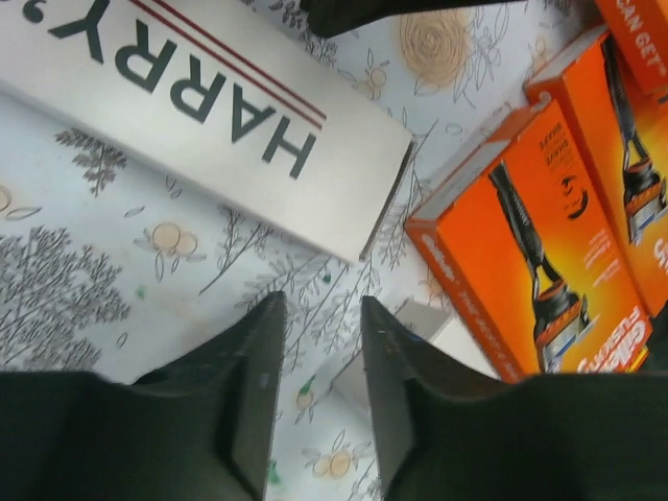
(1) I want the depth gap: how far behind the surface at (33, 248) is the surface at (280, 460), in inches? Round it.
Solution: 2 inches.
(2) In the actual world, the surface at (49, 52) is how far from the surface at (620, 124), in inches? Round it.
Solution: Approximately 11 inches.
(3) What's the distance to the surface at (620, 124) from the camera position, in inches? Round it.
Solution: Its depth is about 9 inches.
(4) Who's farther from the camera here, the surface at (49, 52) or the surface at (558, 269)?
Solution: It would be the surface at (558, 269).
